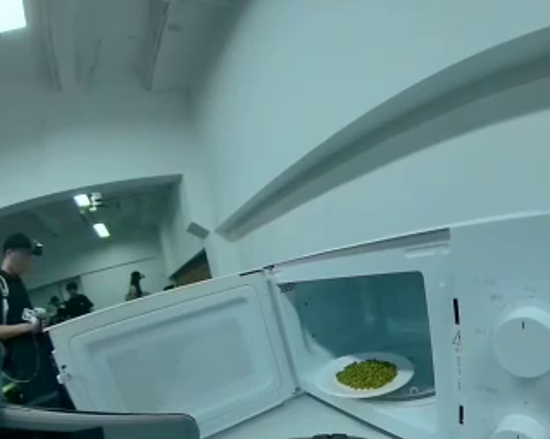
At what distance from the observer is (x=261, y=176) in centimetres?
167.5

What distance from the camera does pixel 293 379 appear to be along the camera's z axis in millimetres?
409

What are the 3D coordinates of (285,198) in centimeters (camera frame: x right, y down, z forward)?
(6.4, -13.4, 173.2)

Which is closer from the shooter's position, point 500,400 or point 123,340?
point 500,400

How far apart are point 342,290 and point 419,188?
2.010ft

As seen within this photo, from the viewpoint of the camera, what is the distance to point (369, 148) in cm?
110.7

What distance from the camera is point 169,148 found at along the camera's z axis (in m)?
2.73

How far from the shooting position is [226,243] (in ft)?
8.88

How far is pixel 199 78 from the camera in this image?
104.28 inches

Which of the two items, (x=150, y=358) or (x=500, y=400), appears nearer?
(x=500, y=400)

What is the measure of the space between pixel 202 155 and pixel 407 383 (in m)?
2.72

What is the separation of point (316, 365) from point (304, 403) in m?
0.07

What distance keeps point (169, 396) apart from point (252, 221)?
6.146ft

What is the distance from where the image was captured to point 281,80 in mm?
1400

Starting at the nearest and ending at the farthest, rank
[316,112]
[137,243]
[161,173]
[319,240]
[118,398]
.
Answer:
1. [118,398]
2. [316,112]
3. [319,240]
4. [161,173]
5. [137,243]

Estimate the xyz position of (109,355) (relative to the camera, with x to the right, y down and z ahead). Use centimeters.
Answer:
(-25.3, 17.8, 33.0)

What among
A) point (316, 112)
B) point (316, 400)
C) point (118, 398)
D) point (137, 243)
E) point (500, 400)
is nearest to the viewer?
point (500, 400)

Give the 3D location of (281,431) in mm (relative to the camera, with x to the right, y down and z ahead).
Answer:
(-4, 317, 313)

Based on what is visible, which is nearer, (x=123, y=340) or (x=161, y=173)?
(x=123, y=340)

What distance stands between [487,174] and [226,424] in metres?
0.96

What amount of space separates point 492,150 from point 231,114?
1.73 metres

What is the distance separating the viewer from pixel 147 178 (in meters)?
2.59

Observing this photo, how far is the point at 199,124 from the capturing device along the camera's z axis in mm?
2701
